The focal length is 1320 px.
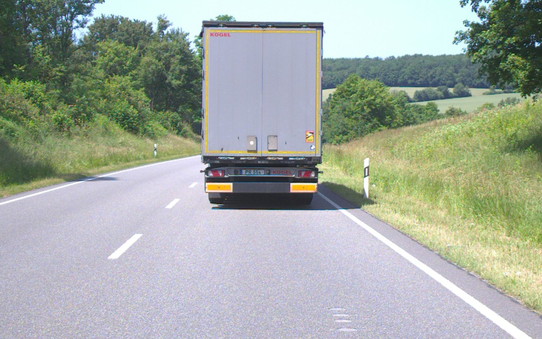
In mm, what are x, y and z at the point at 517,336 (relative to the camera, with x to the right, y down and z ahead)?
(1916, 1292, 10334)

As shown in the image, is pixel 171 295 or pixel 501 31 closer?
pixel 171 295

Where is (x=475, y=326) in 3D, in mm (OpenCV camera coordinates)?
(1682, 1280, 10917)

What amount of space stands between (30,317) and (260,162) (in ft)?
52.6

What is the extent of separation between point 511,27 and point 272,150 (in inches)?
550

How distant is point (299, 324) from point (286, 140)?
16259 mm

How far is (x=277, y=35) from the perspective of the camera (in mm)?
26976

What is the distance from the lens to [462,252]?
683 inches

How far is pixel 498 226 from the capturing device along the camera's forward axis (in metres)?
23.7

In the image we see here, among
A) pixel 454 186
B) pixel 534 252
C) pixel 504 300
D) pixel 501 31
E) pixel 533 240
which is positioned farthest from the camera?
pixel 501 31

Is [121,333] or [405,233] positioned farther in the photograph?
[405,233]

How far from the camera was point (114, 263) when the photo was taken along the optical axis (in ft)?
52.7

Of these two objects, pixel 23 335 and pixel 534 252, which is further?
pixel 534 252

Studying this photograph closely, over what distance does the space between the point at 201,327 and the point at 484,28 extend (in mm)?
30815

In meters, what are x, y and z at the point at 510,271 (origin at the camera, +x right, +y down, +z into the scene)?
(2.64, 1.13, 14.64)

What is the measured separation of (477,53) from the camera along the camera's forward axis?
41.8 meters

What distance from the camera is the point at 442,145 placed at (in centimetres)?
5244

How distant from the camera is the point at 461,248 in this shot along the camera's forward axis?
706 inches

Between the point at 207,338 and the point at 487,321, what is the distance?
257cm

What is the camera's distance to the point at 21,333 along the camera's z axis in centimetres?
1031

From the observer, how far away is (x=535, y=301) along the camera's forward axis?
12317 millimetres

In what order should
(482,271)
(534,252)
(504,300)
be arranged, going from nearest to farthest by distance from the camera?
(504,300)
(482,271)
(534,252)

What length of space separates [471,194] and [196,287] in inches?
575
